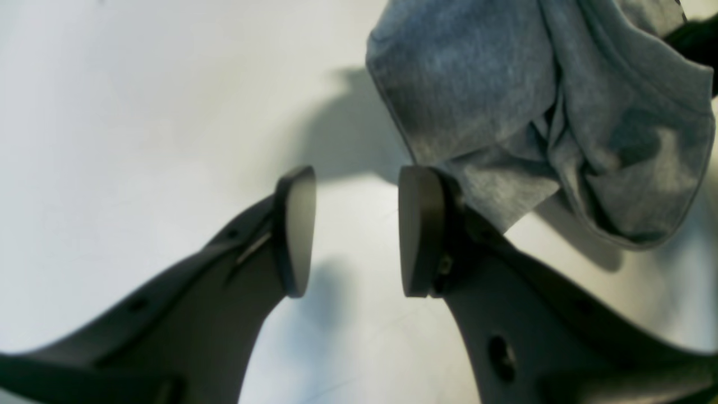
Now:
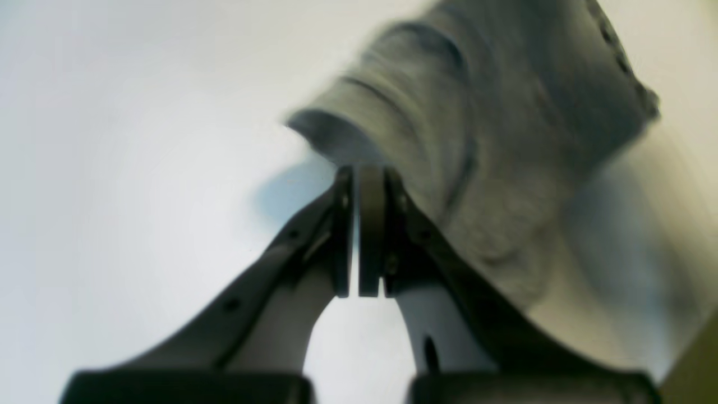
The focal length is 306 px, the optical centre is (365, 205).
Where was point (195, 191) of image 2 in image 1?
[210, 97]
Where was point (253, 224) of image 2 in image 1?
[280, 145]
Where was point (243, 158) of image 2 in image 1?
[274, 68]
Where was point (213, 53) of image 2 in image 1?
out of view
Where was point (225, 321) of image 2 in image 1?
on the gripper
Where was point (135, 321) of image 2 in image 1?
[113, 244]
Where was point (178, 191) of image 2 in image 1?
[188, 93]
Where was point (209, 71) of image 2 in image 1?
out of view
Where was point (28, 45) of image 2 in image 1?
out of view
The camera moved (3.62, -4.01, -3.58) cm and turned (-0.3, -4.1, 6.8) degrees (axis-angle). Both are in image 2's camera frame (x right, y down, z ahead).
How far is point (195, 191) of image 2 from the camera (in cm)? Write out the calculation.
In image 1: (210, 97)
Lens distortion: small
Corrected for the turn = (210, 97) rotated by (0.3, 4.1, -6.8) degrees = (225, 116)
Parallax in y = 116 − 191 = -75 px
Pixels from centre = 116 − 205 = -89 px
Depth = (focal length × move down − pixels from centre × move ahead) / parallax = (306 × (-4.01) − (-89) × (-3.58)) / (-75) = (-1227.06 − 318.62) / (-75) = -1545.68 / (-75) = 20.6 cm
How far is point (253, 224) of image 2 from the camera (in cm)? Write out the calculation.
In image 1: (280, 145)
Lens distortion: small
Corrected for the turn = (280, 145) rotated by (0.3, 4.1, -6.8) degrees = (297, 153)
Parallax in y = 153 − 224 = -71 px
Pixels from centre = 153 − 205 = -52 px
Depth = (focal length × move down − pixels from centre × move ahead) / parallax = (306 × (-4.01) − (-52) × (-3.58)) / (-71) = (-1227.06 − 186.16) / (-71) = -1413.22 / (-71) = 19.9 cm
